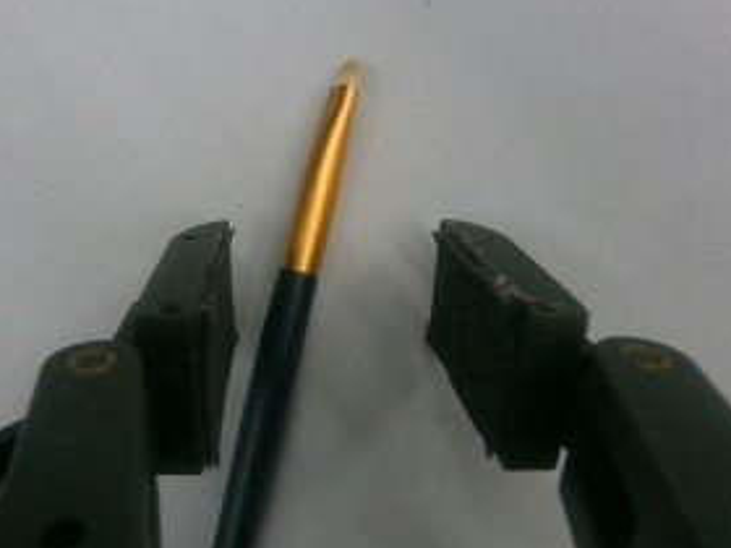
Depth of the thin paintbrush located at (283, 324) from the viewer in centimeters?
Answer:
10.4
How far off is the thin paintbrush located at (283, 324) from the surface at (77, 387) in centimeters?
Answer:
4.6
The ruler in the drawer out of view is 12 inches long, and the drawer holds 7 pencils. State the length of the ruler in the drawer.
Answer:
12 inches
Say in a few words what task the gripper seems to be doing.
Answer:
Picking up a brush
Based on this photo, what's the distance between the surface at (583, 16) and the surface at (486, 215) in centimeters?
Answer:
4.3
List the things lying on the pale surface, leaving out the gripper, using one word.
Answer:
Brush
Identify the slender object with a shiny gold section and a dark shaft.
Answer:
It is a thin brush with a small pale tip.
